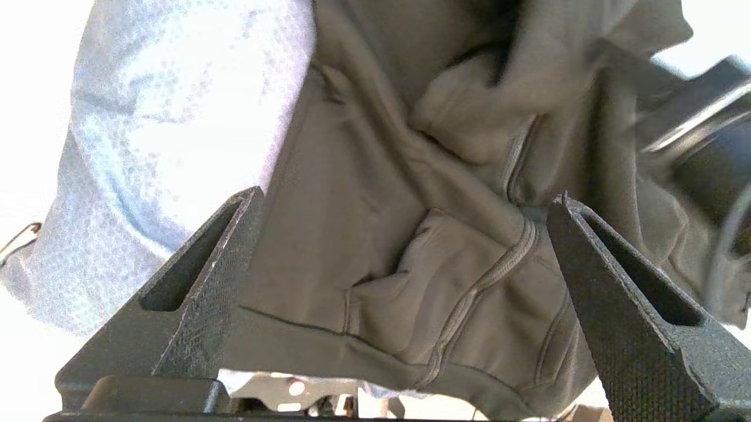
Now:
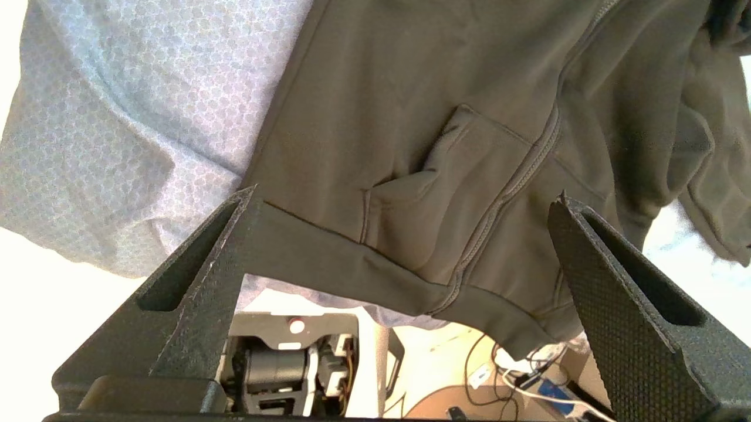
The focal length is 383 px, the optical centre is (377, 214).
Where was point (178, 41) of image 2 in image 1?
hidden
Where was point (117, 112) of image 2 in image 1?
hidden
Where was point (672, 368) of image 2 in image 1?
on the gripper
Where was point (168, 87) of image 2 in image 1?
hidden
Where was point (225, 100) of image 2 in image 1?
hidden
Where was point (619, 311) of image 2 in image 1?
on the gripper
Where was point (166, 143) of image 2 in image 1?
hidden
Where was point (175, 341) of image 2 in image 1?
on the gripper
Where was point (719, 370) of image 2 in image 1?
on the gripper
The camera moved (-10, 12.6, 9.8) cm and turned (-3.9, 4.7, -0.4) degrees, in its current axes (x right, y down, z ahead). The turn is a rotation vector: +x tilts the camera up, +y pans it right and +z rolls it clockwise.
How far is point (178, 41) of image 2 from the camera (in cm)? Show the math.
Match in image 1: hidden, so can't triangulate
Depth ≈ 18.1 cm
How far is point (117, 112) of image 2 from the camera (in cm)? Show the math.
Match in image 1: hidden, so can't triangulate
Depth ≈ 19.2 cm
